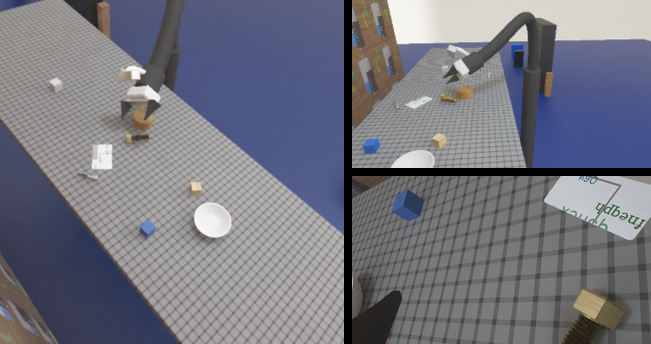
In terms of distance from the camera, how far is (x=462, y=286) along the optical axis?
250 mm

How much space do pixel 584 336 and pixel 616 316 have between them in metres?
0.02

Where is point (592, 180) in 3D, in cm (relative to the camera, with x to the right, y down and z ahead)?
(7.1, -6.3, 20.6)

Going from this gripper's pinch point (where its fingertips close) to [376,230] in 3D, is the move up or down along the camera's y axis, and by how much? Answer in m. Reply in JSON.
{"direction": "up", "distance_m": 0.062}

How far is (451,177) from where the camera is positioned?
0.34 m

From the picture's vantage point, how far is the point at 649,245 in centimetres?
16.2

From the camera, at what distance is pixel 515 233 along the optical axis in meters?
0.23

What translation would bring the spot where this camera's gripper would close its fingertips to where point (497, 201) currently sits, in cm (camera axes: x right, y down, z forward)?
(-1.6, -7.3, 16.7)

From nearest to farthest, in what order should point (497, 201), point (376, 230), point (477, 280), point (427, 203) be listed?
point (477, 280)
point (497, 201)
point (427, 203)
point (376, 230)

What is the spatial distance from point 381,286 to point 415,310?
0.09m

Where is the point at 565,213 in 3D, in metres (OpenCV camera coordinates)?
(0.051, -0.037, 0.210)

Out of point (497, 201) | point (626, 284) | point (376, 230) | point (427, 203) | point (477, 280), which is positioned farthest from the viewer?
point (376, 230)

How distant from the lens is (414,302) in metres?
0.29

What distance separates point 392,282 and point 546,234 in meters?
0.22

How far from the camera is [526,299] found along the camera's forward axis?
0.662 feet

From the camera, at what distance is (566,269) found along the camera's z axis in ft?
0.62

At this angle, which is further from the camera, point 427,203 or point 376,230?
point 376,230

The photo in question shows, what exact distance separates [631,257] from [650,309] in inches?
1.36

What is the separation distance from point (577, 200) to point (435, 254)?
0.17m

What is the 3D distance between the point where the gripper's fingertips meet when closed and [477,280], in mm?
146

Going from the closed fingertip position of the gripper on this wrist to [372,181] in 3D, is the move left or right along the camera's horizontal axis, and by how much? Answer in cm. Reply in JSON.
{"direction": "left", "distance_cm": 46.5}

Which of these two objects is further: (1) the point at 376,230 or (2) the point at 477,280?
(1) the point at 376,230

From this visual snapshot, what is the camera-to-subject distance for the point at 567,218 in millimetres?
207

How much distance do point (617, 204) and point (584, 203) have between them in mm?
25

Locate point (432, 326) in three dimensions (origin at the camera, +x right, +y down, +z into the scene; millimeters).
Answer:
(-66, 65, 254)

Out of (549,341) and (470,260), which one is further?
(470,260)

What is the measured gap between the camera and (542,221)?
0.22m
